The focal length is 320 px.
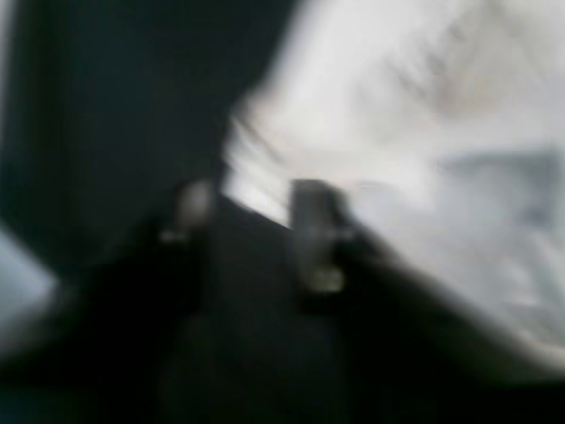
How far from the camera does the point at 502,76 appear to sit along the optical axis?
0.143 metres

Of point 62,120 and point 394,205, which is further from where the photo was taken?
point 62,120

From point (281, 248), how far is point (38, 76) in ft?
0.934

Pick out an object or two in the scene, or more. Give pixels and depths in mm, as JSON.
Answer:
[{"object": "pale fabric", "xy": [430, 146], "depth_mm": 164}]

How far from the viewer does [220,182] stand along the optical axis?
23.3cm

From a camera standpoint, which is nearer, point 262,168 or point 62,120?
point 262,168

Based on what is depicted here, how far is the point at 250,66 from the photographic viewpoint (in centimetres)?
19.5

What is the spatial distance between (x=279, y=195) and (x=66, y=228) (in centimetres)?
29.9

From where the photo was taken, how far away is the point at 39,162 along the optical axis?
1.111 ft

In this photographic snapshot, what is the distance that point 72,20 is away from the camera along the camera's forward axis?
0.791 ft

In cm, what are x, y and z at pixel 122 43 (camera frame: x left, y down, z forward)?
(11.9, -12.5, 22.8)

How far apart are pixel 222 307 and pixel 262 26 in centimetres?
21.8

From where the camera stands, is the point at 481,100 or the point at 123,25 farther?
the point at 123,25

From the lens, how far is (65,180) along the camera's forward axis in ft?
1.072

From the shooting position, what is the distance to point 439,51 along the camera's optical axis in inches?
5.87

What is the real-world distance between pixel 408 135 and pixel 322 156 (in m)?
0.047

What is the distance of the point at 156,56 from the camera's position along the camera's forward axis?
22.1 centimetres

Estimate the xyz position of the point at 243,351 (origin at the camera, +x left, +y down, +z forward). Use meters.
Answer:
(0.036, 0.128, 0.288)
